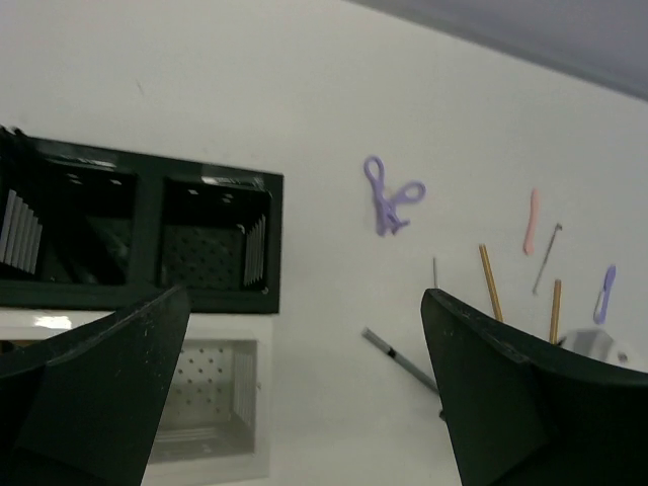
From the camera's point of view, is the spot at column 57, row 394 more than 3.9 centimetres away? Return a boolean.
True

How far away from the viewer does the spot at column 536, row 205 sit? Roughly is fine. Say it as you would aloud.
Fifty-seven centimetres.

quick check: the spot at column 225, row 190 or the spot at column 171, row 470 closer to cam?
The spot at column 171, row 470.

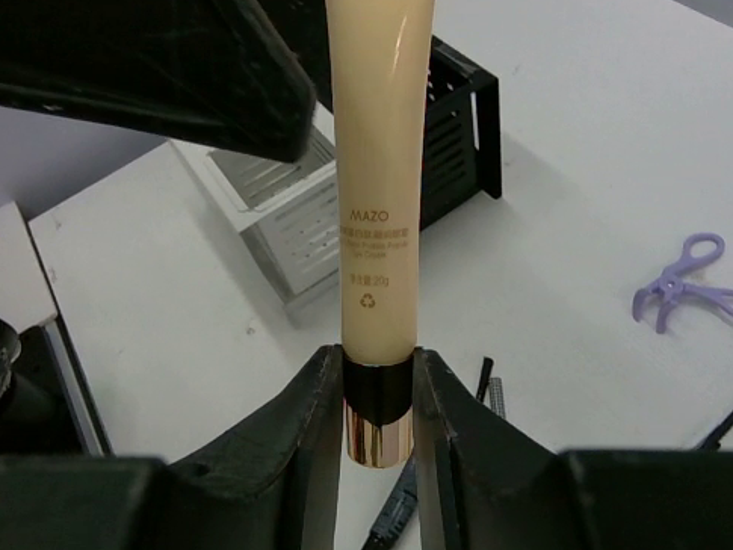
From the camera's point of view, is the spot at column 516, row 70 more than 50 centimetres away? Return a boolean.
True

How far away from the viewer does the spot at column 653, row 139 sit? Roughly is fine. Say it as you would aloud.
Fifty-two centimetres.

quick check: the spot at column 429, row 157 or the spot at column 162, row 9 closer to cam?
The spot at column 162, row 9.

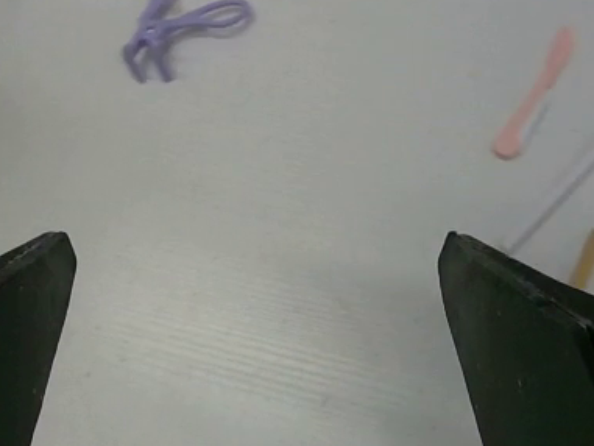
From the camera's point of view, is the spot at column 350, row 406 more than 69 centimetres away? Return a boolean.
False

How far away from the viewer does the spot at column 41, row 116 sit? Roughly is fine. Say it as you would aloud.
Thirty-nine centimetres.

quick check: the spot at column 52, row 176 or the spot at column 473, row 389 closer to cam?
The spot at column 473, row 389.

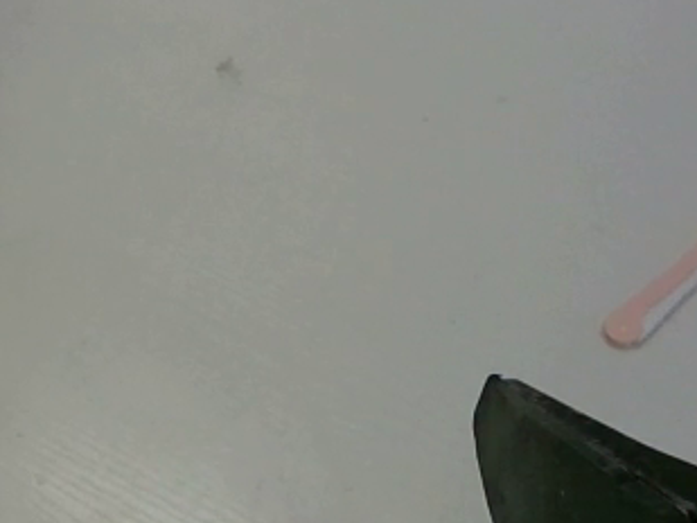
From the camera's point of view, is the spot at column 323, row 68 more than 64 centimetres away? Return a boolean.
False

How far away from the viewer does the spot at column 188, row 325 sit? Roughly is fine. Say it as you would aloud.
Thirty-nine centimetres.

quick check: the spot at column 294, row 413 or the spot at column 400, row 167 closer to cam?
The spot at column 294, row 413.

